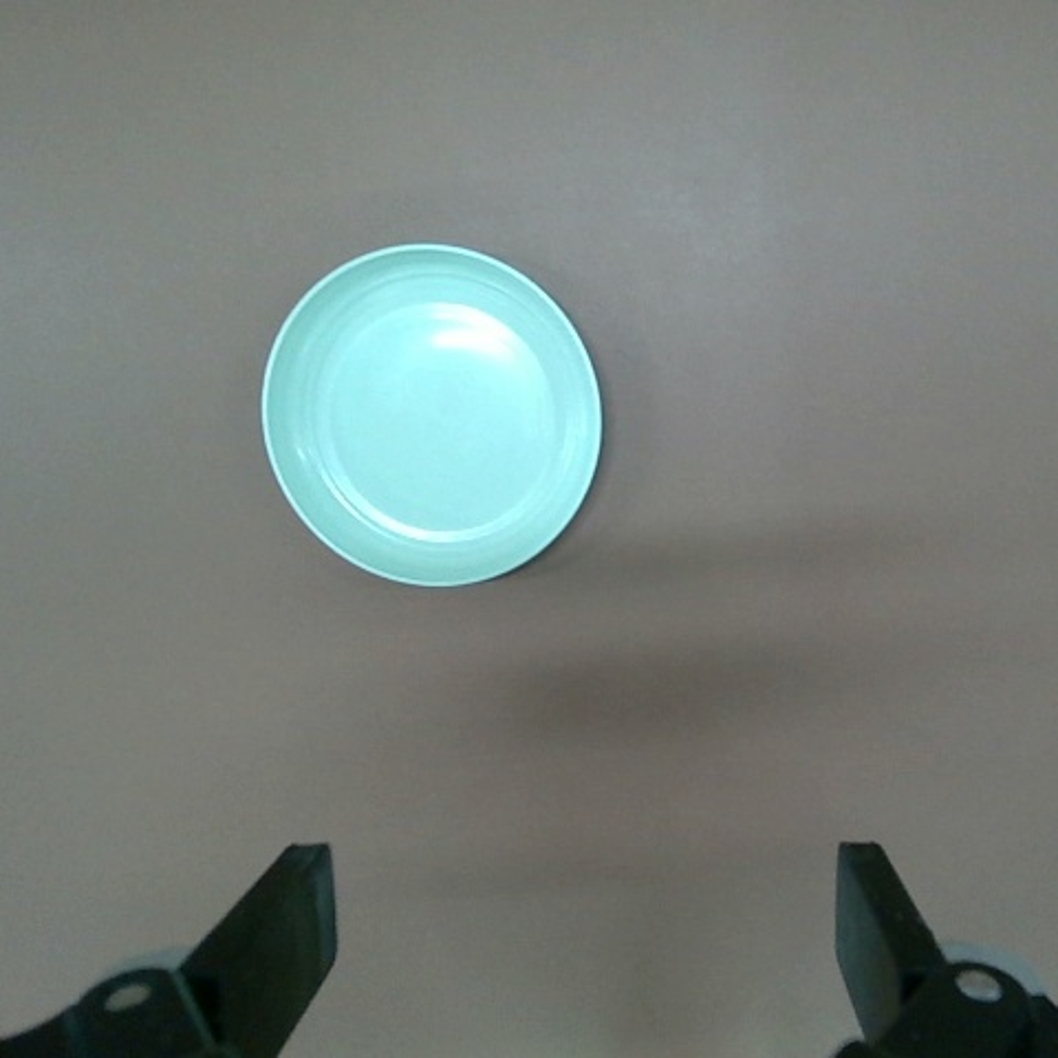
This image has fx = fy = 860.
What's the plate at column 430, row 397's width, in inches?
About 7.8 in, judging by the image.

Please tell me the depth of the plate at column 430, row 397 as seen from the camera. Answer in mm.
The plate at column 430, row 397 sits about 512 mm away.

